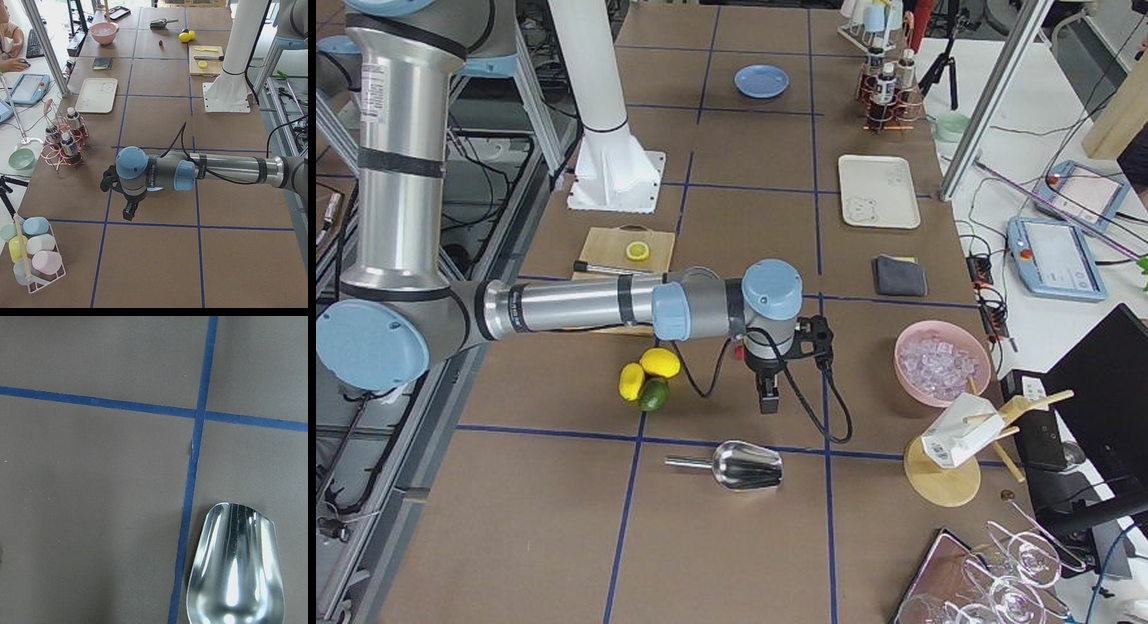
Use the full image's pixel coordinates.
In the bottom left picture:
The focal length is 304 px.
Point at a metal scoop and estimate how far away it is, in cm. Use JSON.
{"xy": [234, 565], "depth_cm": 32.5}
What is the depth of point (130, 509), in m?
0.346
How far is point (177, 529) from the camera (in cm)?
34.4
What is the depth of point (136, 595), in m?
0.346
